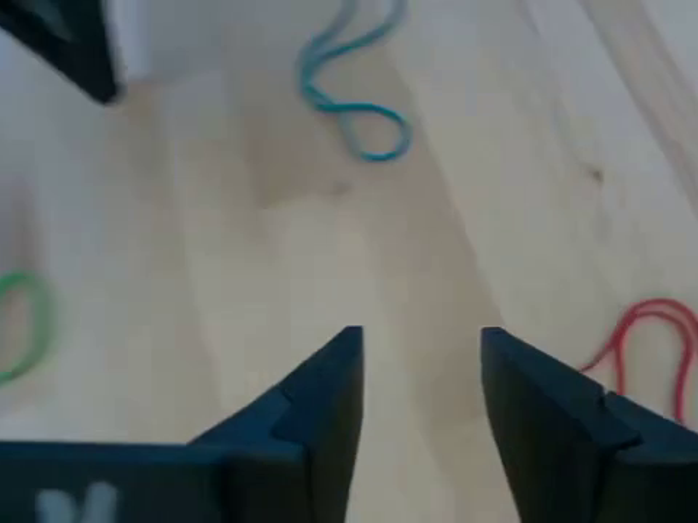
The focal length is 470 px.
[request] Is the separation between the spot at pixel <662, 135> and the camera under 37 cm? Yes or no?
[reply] Yes.
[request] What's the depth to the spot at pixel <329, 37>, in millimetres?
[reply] 262
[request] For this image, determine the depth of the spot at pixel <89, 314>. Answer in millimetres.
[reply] 264
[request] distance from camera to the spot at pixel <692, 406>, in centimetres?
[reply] 18.0
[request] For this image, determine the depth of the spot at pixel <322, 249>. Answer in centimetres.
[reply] 23.6
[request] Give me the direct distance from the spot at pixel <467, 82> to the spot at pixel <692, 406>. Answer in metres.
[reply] 0.175
